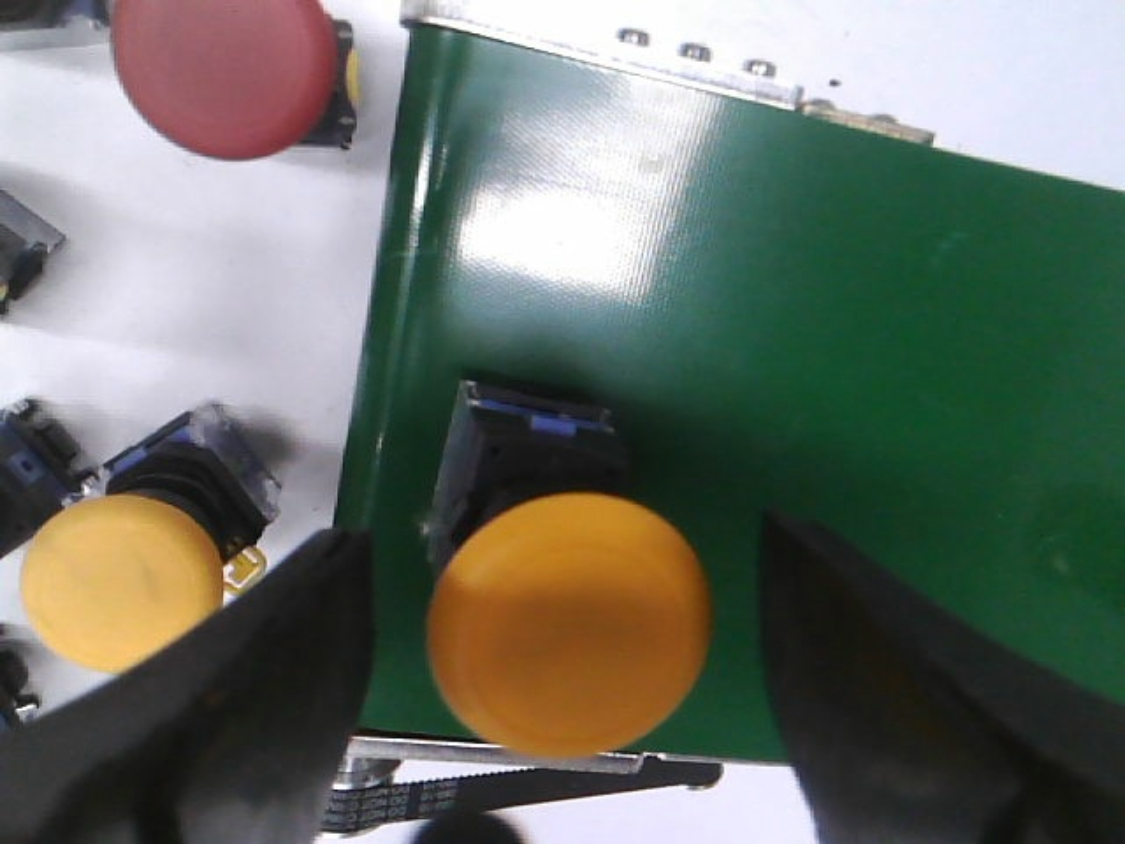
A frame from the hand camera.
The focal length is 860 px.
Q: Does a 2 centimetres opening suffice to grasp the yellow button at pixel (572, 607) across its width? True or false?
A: false
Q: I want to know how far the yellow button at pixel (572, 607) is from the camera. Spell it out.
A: twelve centimetres
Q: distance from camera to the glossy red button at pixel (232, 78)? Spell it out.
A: sixteen centimetres
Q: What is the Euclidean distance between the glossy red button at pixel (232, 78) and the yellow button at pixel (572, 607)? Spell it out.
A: eleven centimetres
